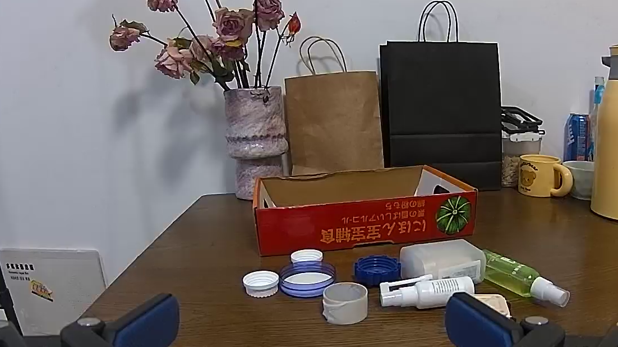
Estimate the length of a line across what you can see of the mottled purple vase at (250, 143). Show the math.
Real span ~ 12.5 cm
Endpoints: (228, 146), (286, 139)
Span in pixels = sqrt((286 - 228)**2 + (146 - 139)**2) = 58 px
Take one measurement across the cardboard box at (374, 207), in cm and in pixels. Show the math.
Real span ~ 32.7 cm
Endpoints: (254, 217), (476, 199)
Span in pixels = sqrt((476 - 254)**2 + (217 - 199)**2) = 223 px
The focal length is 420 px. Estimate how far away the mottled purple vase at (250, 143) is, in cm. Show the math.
Depth = focal length * real span / span in pixels = 420 * 12.5 / 58 = 90.5 cm
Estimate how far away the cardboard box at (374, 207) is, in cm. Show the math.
Depth = focal length * real span / span in pixels = 420 * 32.7 / 223 = 61.6 cm
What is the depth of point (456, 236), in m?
0.609
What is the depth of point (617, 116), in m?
0.578
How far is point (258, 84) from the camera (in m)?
0.842
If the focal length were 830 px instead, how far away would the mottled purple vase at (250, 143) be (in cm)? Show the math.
Depth = focal length * real span / span in pixels = 830 * 12.5 / 58 = 178.9 cm
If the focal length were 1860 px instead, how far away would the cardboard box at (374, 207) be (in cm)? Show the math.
Depth = focal length * real span / span in pixels = 1860 * 32.7 / 223 = 272.7 cm
